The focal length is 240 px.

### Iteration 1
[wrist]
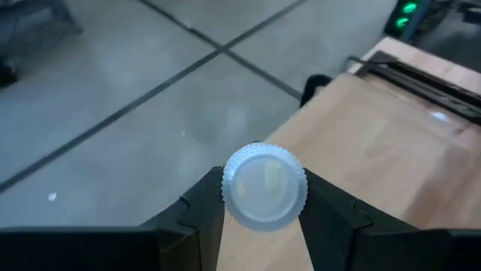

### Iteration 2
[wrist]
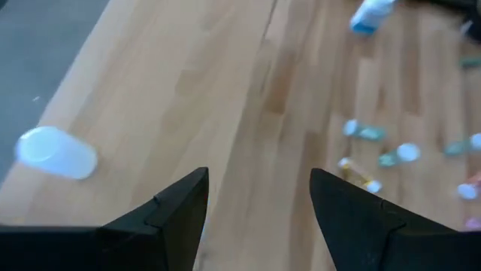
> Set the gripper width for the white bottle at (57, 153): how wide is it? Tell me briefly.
Best guess: 4cm.
